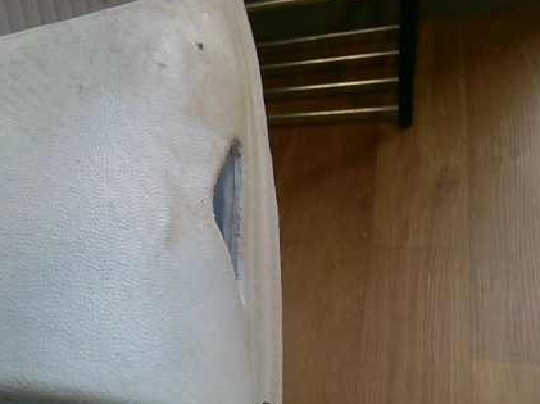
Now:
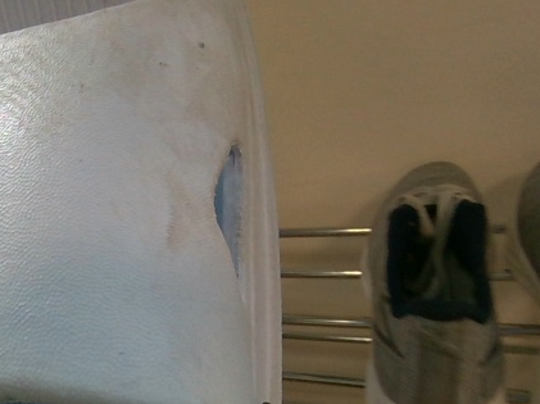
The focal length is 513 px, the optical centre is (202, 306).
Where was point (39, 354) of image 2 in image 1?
moved
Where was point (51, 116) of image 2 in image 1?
moved
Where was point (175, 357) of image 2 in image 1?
moved
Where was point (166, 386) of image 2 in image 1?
moved
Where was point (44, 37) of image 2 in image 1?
moved
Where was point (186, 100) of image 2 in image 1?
moved
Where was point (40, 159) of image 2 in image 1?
moved
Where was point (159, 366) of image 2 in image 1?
moved
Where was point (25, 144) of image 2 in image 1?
moved
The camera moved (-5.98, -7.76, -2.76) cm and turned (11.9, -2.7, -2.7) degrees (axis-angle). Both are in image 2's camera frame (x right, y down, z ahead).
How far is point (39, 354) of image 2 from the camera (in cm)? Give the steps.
In image 1: it moved, so can't triangulate
Depth by eye ~ 6.4 cm
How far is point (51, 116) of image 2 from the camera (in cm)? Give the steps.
In image 1: it moved, so can't triangulate
Depth by eye ~ 8.6 cm
